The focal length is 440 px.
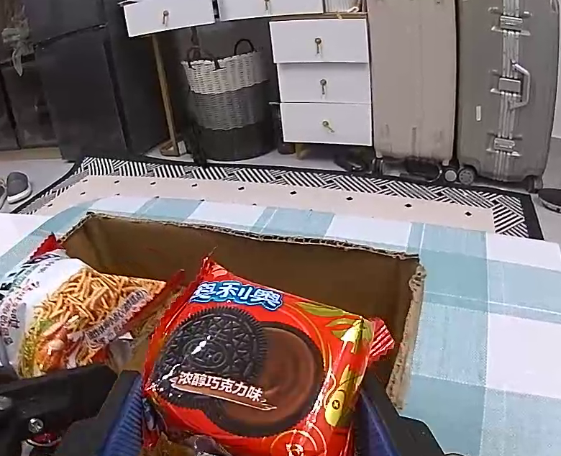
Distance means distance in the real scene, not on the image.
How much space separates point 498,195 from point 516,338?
1.45m

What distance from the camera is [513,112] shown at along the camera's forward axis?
1.48m

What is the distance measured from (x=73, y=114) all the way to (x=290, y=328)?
2.54m

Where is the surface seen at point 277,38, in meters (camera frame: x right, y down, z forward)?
(-0.003, -0.814, 1.772)

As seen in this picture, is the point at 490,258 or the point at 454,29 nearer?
the point at 490,258

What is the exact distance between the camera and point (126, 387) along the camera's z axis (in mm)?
96

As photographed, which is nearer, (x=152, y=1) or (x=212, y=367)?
(x=212, y=367)

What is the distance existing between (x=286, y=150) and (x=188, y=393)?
2.15m

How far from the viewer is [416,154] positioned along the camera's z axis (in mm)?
1770

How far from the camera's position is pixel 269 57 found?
6.933 feet

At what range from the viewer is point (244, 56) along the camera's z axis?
199.8cm

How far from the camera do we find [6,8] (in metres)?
2.29

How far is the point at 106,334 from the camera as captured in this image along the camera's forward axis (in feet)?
0.49

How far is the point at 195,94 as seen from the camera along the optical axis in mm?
2115

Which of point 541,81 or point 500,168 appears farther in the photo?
point 500,168

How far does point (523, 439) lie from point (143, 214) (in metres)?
0.45

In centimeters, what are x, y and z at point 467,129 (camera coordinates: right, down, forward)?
(73.7, -39.6, 160.1)
